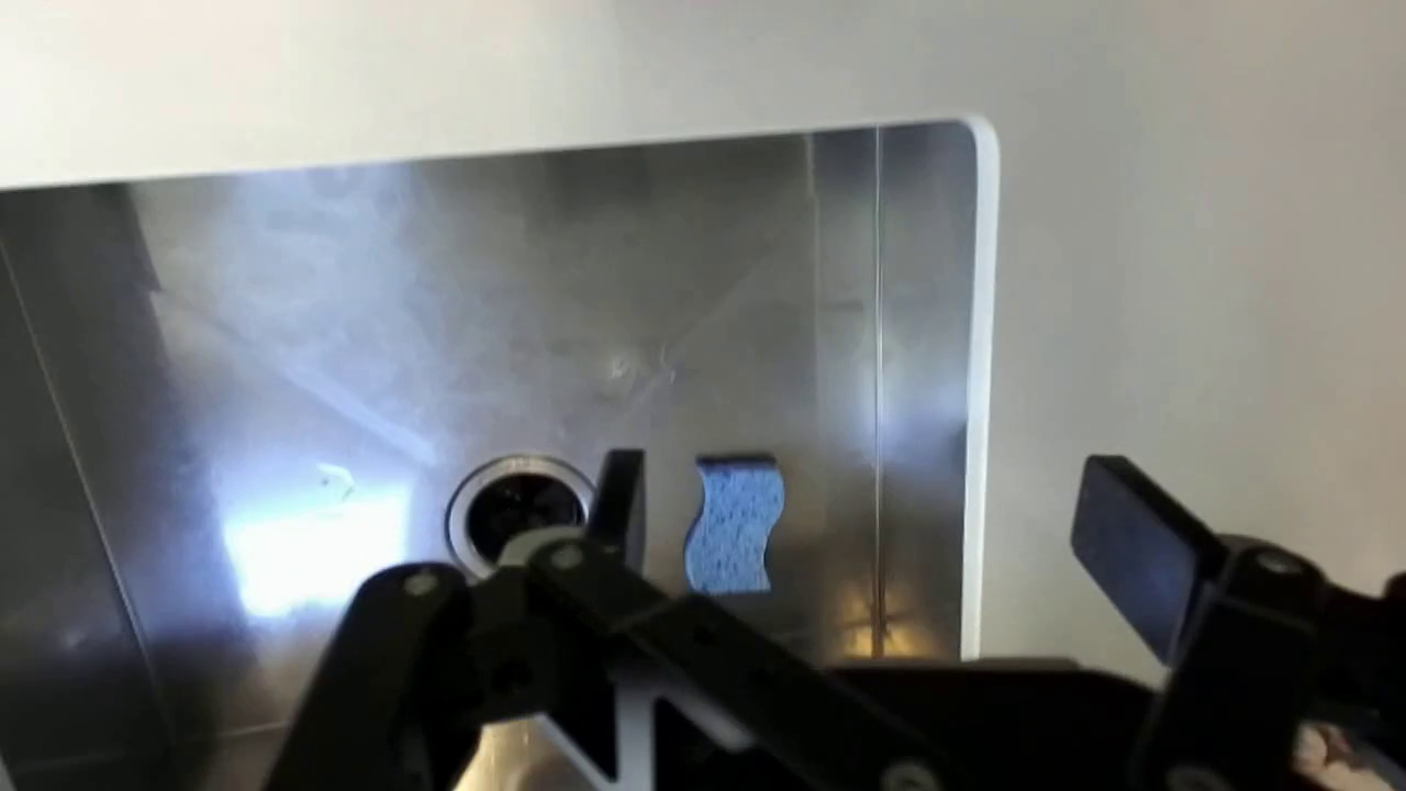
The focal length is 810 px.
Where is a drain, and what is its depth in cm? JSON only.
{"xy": [524, 492], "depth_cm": 61.2}
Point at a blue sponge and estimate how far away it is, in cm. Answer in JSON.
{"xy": [744, 490], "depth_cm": 62.1}
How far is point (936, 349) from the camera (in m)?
0.52
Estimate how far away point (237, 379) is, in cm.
54.7
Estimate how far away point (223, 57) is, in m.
0.33
